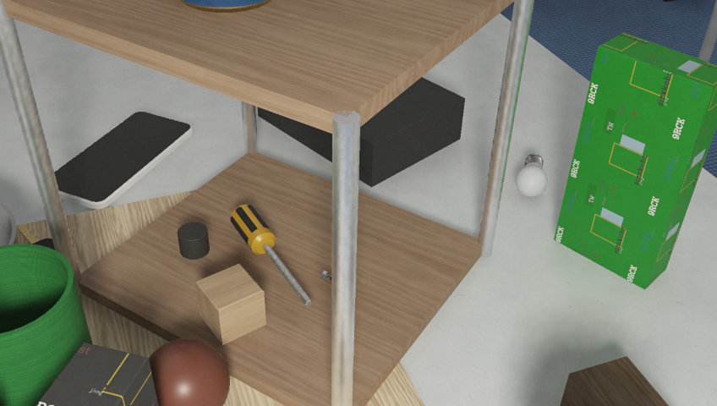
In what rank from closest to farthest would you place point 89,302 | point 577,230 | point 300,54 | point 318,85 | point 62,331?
point 318,85 → point 300,54 → point 62,331 → point 89,302 → point 577,230

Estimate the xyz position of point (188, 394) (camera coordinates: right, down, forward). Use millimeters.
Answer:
(-103, 116, 465)

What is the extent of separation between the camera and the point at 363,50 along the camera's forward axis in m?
0.41

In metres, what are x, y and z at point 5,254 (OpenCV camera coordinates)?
(-0.215, 0.031, 0.468)

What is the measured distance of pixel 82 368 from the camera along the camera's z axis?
40.6 centimetres

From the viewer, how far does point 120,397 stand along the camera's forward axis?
392mm

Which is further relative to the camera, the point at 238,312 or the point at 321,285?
the point at 321,285

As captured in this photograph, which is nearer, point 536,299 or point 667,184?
point 667,184

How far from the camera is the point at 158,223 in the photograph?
64.7cm

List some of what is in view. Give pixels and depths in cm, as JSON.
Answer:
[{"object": "mug", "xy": [45, 337], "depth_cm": 42.5}, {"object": "screwdriver", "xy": [263, 243], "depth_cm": 60.8}]

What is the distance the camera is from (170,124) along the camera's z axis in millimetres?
785

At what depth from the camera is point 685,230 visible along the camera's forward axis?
0.68 meters

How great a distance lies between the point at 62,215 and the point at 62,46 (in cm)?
46.1

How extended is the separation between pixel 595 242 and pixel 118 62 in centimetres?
58.8

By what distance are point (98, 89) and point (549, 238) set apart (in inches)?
20.41

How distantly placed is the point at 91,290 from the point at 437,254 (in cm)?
27.1

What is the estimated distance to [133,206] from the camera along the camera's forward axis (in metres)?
0.68

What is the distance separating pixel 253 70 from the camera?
38.6cm
